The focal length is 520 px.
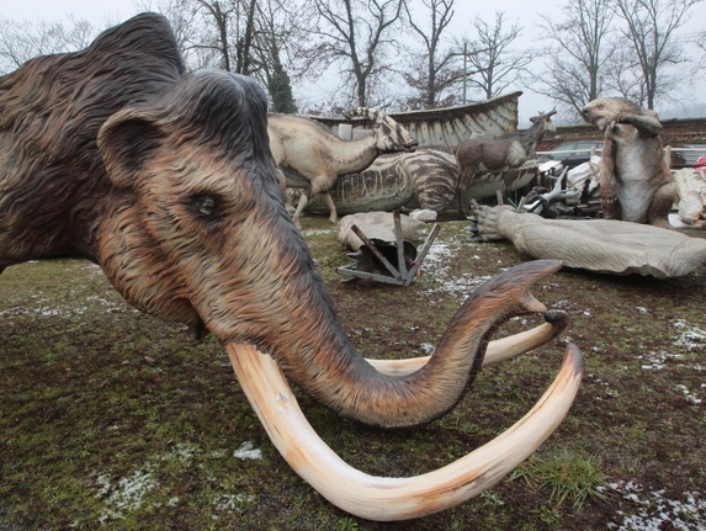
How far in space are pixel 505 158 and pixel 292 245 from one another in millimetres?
7672

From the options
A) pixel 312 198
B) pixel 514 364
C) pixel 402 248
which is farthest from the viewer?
pixel 312 198

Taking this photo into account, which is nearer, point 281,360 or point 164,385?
point 281,360

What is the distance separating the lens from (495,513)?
151 centimetres

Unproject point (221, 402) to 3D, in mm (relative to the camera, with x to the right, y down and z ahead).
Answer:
(-565, 586, 2202)

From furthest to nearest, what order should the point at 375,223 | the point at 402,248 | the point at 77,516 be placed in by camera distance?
the point at 375,223
the point at 402,248
the point at 77,516

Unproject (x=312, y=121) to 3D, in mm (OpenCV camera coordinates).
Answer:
(-657, -2321, 8367)

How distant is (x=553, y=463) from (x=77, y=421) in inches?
71.0

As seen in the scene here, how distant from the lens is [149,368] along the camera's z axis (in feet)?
8.54

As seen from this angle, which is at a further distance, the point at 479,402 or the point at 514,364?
the point at 514,364

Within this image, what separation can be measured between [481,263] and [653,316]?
1.92 m

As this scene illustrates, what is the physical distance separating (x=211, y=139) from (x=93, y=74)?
0.57m

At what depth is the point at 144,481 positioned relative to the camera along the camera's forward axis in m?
1.66

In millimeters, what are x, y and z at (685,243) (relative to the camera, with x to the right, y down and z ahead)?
(2619, -174, 4149)

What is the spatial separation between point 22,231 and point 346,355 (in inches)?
47.1

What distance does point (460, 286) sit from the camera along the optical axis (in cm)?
447

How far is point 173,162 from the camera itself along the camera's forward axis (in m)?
1.60

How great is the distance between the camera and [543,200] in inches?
329

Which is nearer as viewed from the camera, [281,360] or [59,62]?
[281,360]

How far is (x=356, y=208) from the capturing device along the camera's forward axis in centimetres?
913

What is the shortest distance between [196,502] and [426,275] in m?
3.58

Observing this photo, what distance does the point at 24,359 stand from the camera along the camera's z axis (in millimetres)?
2734

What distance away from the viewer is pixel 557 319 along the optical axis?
4.41 feet
